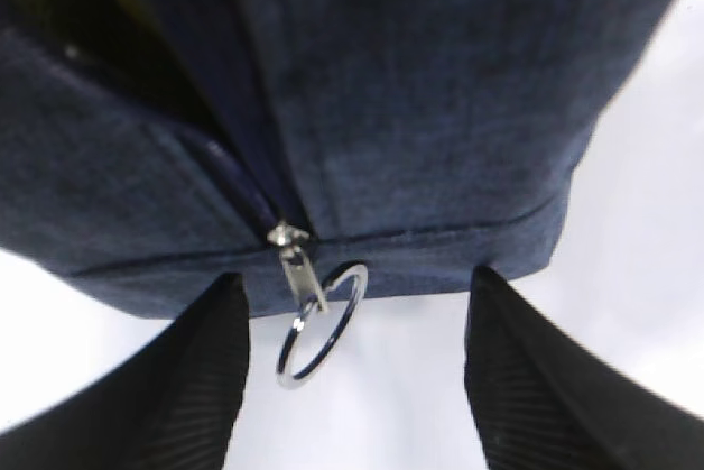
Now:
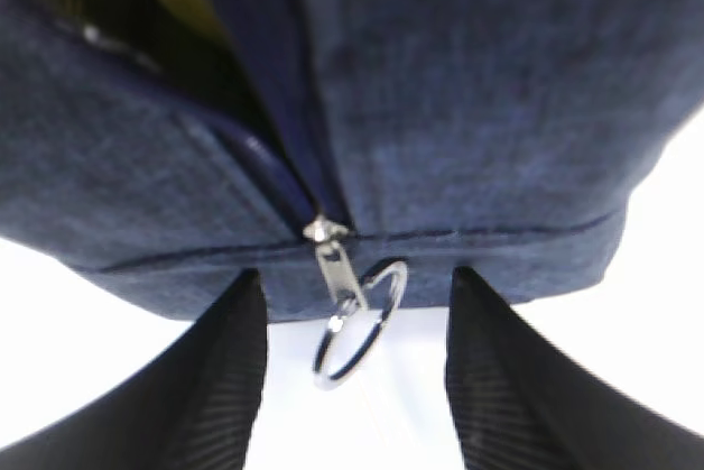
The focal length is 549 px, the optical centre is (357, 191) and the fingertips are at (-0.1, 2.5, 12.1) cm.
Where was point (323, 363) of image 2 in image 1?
[287, 364]
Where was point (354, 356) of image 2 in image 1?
[318, 355]
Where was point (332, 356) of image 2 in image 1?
[296, 356]
